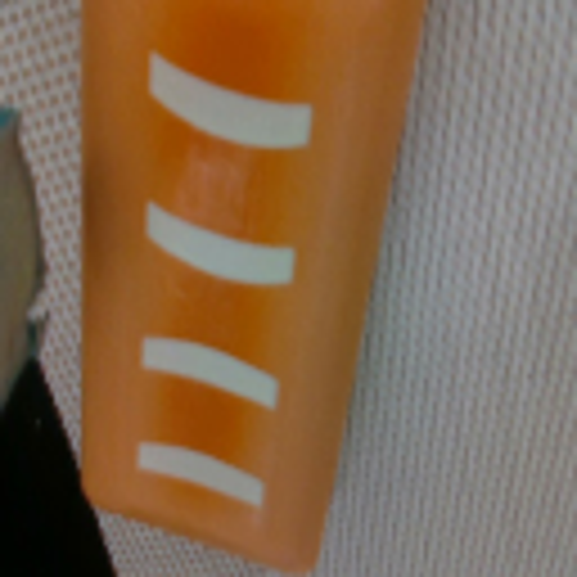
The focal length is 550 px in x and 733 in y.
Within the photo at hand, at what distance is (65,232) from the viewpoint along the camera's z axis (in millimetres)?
138

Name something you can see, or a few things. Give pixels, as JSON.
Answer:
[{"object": "block", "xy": [227, 272]}]

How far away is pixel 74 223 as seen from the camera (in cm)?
13.8

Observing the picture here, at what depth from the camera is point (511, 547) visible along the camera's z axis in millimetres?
154
